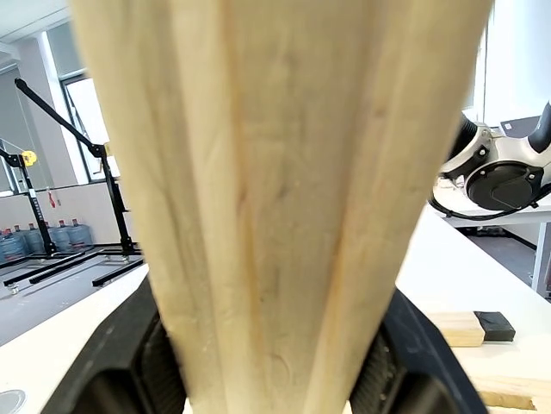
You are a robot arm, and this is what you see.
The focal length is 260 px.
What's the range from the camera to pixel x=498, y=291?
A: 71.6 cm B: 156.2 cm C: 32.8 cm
C

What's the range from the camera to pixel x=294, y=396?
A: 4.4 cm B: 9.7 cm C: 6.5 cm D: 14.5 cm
C

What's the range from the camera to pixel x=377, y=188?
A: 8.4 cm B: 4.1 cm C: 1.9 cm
B

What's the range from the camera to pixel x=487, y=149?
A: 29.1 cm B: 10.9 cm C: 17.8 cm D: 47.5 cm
A

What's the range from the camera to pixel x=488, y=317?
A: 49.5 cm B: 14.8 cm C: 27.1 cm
C

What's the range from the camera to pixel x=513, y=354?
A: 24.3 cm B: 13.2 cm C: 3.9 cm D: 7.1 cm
A

